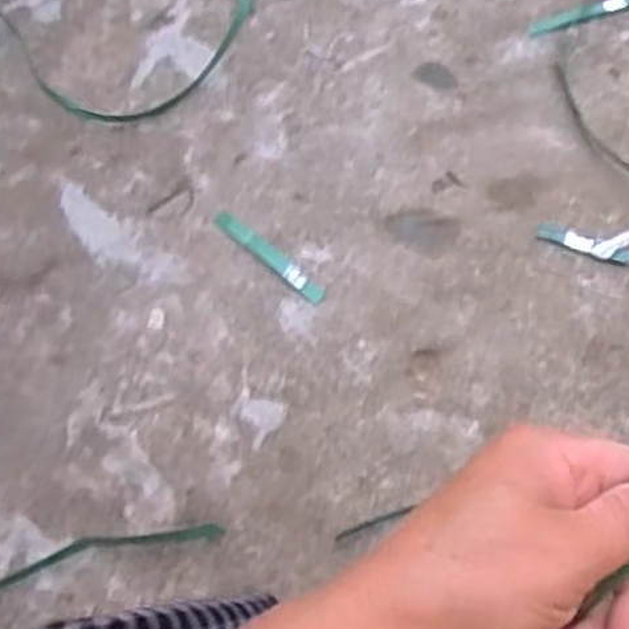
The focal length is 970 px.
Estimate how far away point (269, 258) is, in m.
0.979
